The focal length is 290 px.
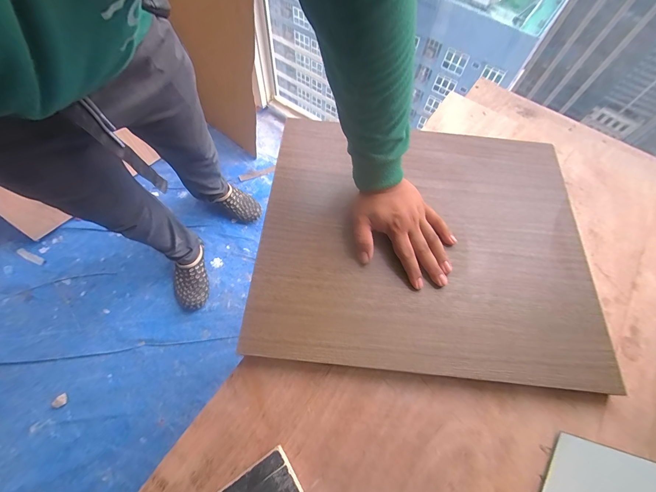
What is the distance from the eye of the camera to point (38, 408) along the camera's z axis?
0.855 m

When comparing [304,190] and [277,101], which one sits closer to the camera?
[304,190]

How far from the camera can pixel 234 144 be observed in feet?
4.286

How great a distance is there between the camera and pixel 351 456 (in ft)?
1.093

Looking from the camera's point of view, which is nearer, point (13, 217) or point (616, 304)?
point (616, 304)

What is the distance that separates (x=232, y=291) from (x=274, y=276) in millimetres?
696

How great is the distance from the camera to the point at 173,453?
12.84 inches

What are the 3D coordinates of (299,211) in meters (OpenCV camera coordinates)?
(-0.043, -0.052, 0.442)

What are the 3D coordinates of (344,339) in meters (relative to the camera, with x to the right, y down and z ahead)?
(0.020, 0.116, 0.365)

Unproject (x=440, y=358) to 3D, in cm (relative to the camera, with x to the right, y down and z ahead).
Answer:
(13.7, 13.7, 36.0)

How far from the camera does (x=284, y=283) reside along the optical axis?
0.394m

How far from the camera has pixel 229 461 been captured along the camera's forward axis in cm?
32.7

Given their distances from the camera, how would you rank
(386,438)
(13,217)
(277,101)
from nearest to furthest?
1. (386,438)
2. (13,217)
3. (277,101)

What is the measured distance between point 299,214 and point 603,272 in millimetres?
463

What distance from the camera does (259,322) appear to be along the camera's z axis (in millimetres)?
371

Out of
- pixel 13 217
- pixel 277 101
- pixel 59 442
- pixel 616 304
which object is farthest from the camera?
pixel 277 101

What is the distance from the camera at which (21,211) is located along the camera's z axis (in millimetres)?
1010

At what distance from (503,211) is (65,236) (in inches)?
54.49

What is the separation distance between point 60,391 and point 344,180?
1069 mm

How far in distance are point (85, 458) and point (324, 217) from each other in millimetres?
988

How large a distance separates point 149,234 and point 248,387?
0.610 m

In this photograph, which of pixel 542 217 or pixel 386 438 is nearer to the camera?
pixel 386 438

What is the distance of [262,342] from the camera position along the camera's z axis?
36.1 centimetres
